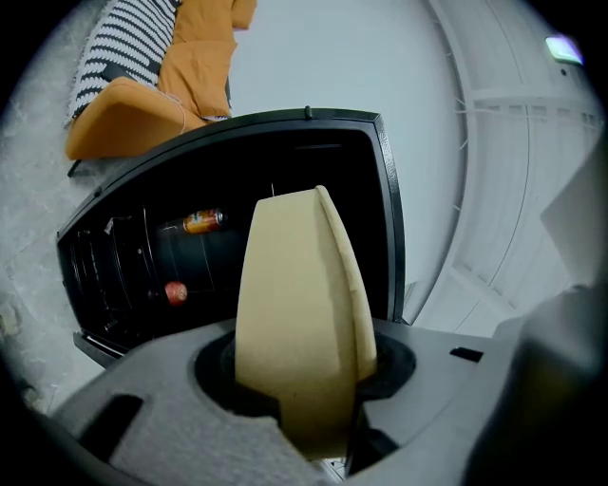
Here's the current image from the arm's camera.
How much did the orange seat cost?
I can't tell its price from the photo.

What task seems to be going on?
Picking or placing drink cans

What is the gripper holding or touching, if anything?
Nothing that can be seen

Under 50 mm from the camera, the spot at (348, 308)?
no

